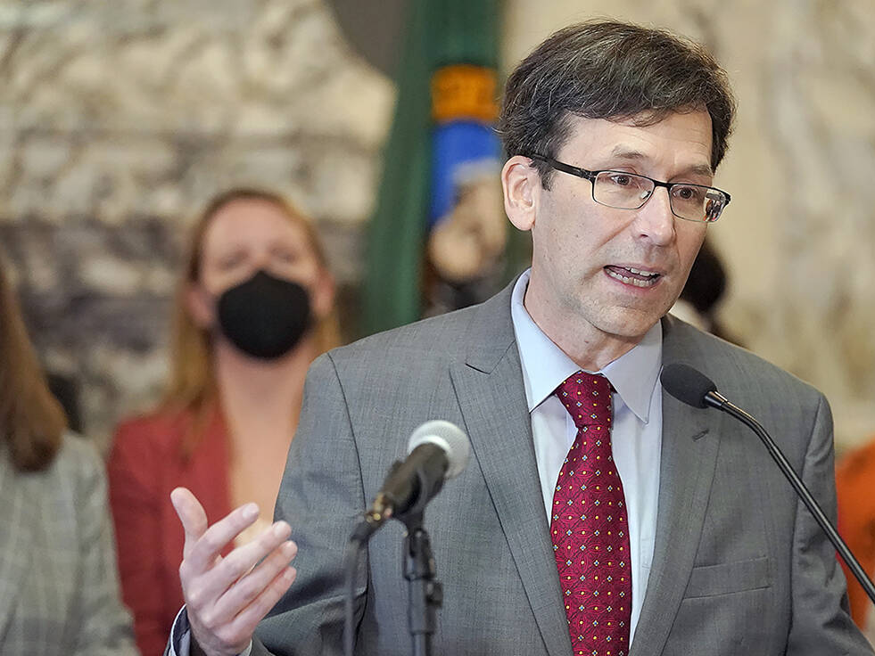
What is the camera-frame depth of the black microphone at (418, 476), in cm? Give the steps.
Edges: (439, 420), (360, 546)
Real size across the line of sight ≈ 16.2 cm
Size in the image = √((439 - 360)² + (546 - 420)²) = 149 px
Focal length ≈ 2750 px
Depth = focal length · real size / size in the image = 2750 · 16.2 / 149 = 299.0 cm
